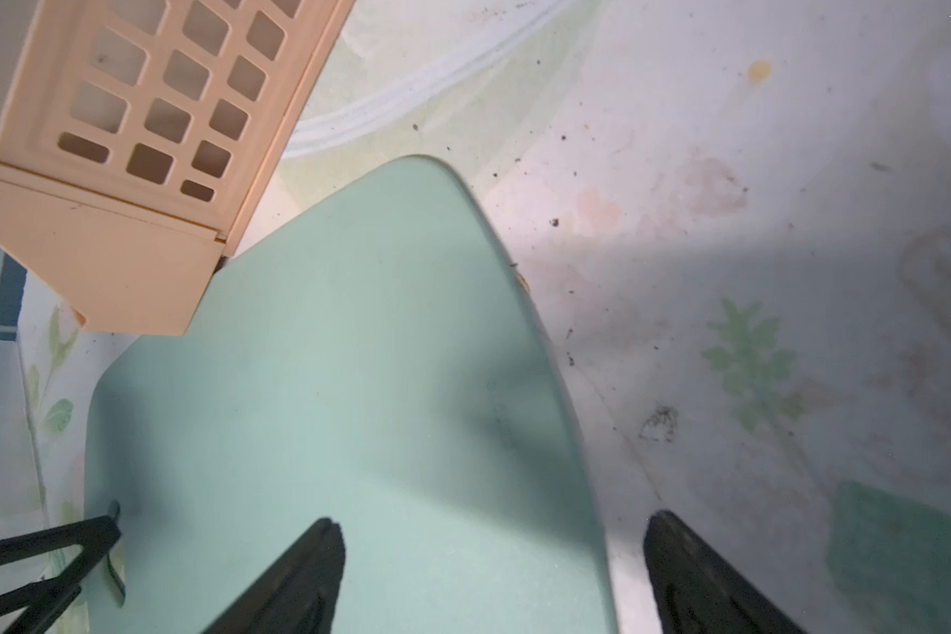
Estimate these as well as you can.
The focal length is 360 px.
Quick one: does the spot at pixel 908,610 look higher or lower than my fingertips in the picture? lower
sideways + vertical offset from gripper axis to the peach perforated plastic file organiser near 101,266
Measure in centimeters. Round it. 18 cm to the left, 3 cm up
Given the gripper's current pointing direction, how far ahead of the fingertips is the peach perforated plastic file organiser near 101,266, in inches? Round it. approx. 4 in
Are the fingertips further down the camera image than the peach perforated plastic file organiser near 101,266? yes
